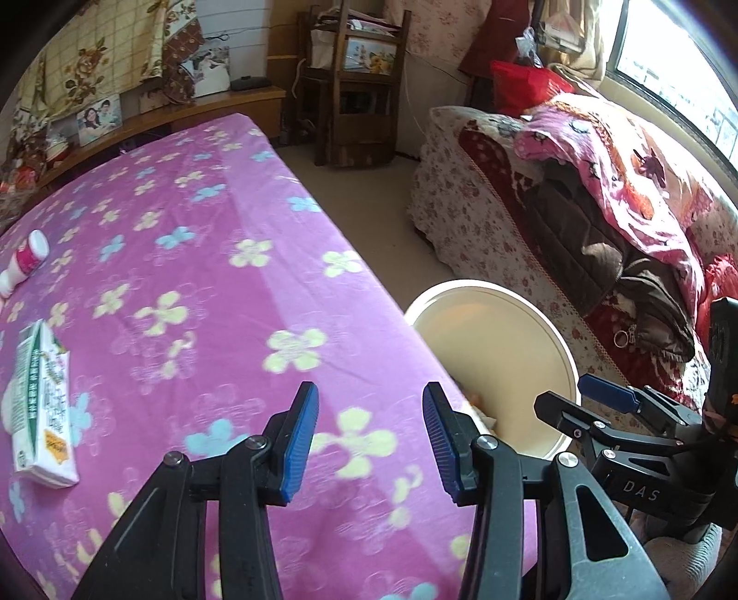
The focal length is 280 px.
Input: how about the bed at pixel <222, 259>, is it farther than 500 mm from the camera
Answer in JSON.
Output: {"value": false}
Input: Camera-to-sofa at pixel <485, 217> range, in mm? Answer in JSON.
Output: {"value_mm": 656}
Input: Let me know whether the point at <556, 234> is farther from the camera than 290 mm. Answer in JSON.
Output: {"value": true}
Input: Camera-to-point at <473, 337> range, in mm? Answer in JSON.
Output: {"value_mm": 437}
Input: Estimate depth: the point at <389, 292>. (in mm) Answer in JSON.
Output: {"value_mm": 824}
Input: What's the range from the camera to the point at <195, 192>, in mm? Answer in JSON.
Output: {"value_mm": 283}
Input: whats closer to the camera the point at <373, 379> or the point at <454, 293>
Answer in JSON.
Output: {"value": "point at <373, 379>"}
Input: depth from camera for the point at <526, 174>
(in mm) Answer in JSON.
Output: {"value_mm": 503}
